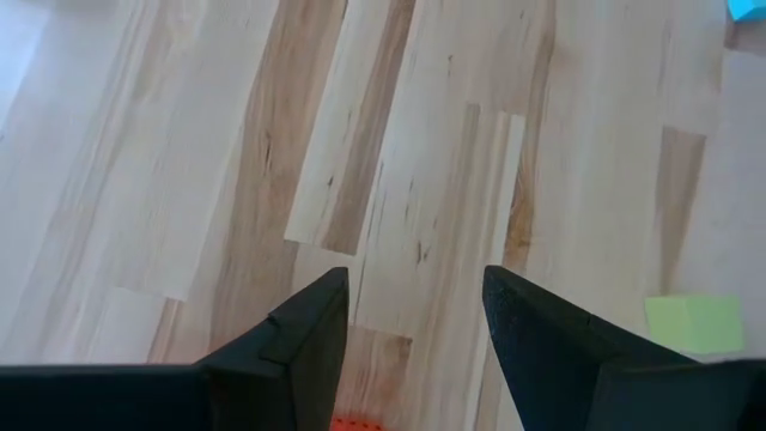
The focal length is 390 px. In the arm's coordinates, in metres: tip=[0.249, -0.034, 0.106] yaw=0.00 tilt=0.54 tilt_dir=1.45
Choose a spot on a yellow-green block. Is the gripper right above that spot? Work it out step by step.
Yellow-green block: pixel (695, 323)
Going straight down, the gripper lands at: (389, 290)
Error right in the image ≈ 0.164 m
Error up in the image ≈ -0.019 m
Image right, in the arm's axes = (cos(yaw), sin(yaw)) = (cos(0.00), sin(0.00)) = (1.000, 0.000)
Image up, in the arm's axes = (-sin(yaw), cos(yaw)) = (0.000, 1.000)
Move = error right · image right + error up · image up = 0.164 · (1.000, 0.000) + (-0.019) · (0.000, 1.000) = (0.164, -0.019) m
Goal = tip + move = (0.249, -0.034) + (0.164, -0.019) = (0.413, -0.053) m
Length of the move = √(0.164² + (-0.019)²) = 0.165 m
Lined up (within 0.02 m)? 0.165 ≥ 0.02, so no
